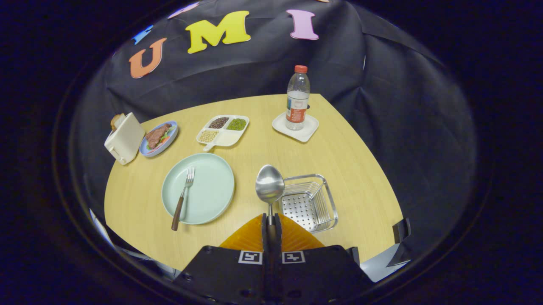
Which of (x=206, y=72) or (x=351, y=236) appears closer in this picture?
(x=351, y=236)

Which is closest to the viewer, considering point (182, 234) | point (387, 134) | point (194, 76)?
point (182, 234)

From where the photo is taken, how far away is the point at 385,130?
622 mm

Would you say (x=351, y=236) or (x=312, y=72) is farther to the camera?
(x=312, y=72)

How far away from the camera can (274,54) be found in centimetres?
54.0

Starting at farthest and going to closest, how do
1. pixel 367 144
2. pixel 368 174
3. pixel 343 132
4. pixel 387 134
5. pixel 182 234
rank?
pixel 367 144 > pixel 387 134 > pixel 343 132 > pixel 368 174 > pixel 182 234

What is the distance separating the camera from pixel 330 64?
588 mm

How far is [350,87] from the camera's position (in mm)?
698

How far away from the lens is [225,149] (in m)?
0.381

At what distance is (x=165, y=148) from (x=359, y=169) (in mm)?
624

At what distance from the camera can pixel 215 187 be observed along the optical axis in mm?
289

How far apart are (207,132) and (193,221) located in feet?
1.080

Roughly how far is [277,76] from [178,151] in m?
0.674

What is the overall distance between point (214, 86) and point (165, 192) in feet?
2.265

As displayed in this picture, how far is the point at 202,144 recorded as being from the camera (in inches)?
15.67

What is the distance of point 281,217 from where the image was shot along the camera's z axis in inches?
4.83

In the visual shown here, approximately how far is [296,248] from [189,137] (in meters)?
0.500

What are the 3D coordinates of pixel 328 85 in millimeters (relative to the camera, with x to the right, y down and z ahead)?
(345, -519, 715)

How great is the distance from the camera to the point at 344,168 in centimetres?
32.7

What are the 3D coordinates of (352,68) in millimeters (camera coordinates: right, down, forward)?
(488, -632, 576)

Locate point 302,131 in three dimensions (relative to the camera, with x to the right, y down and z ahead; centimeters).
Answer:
(8.6, -8.9, 42.6)

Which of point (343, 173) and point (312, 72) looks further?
point (312, 72)

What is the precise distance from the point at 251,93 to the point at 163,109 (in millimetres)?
603
